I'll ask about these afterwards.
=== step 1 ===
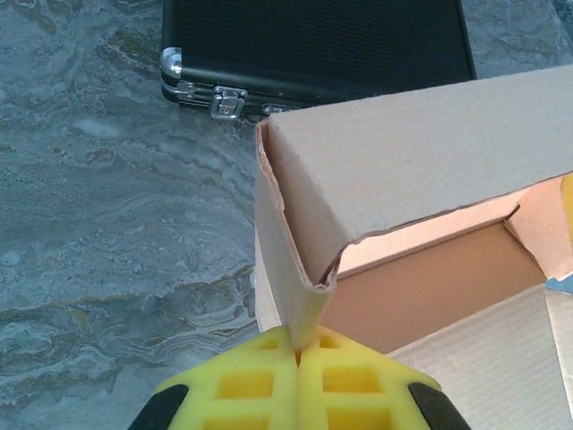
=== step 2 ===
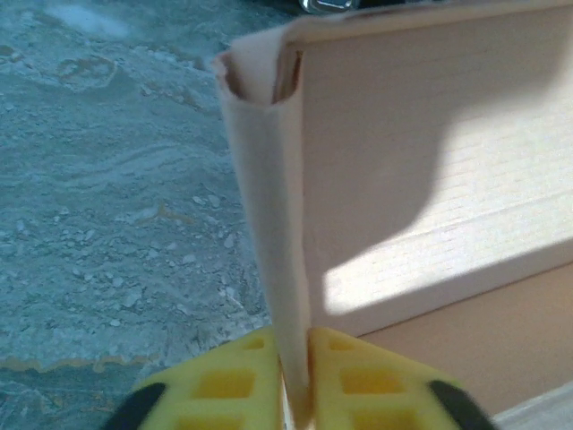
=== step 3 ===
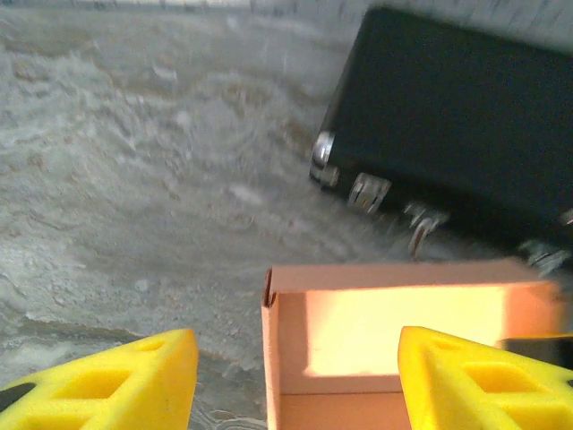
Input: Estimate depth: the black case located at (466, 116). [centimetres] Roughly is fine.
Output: roughly 29 cm
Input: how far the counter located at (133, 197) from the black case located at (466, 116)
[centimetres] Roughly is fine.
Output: roughly 29 cm
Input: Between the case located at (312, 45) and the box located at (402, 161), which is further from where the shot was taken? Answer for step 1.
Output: the case
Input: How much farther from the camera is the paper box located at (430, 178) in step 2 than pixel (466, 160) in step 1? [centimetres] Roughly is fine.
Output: 3 cm
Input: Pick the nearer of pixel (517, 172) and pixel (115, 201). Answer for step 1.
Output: pixel (517, 172)
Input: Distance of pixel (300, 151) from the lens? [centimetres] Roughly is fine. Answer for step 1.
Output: roughly 7 cm
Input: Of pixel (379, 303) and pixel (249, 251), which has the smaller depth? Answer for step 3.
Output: pixel (379, 303)
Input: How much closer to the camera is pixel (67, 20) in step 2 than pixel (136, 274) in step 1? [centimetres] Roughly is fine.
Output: 12 cm
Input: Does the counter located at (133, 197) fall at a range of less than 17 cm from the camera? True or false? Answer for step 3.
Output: false
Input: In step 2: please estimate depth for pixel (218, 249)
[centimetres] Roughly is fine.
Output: roughly 13 cm
